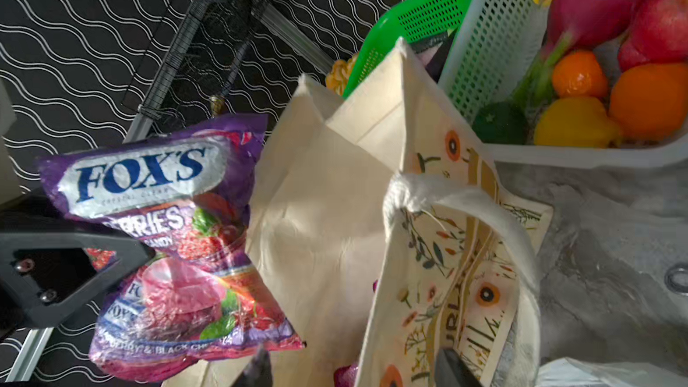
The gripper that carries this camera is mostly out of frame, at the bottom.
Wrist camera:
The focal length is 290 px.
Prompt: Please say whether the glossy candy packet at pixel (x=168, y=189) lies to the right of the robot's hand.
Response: no

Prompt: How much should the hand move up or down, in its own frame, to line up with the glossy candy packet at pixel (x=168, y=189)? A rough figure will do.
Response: up: 0.02 m

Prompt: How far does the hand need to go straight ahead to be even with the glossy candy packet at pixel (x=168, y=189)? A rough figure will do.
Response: ~0.08 m

